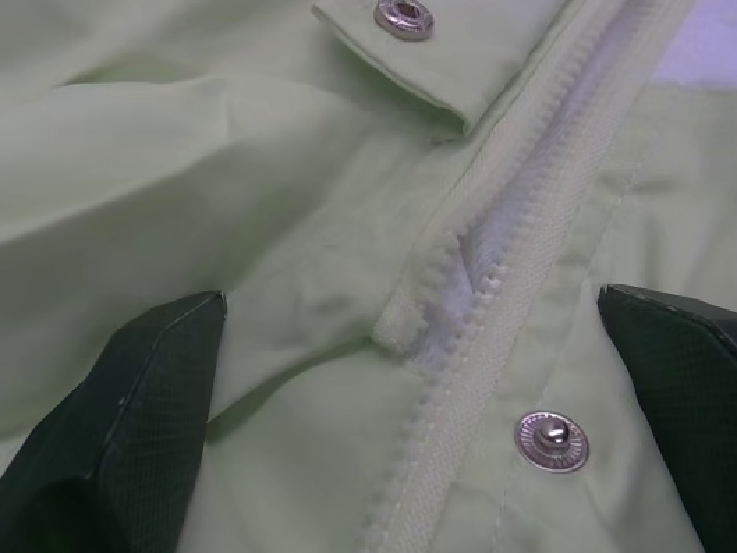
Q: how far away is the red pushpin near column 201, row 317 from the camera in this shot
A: Not in view.
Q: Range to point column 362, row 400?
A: 92 millimeters.
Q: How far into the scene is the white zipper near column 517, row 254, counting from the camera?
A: 104 millimeters.
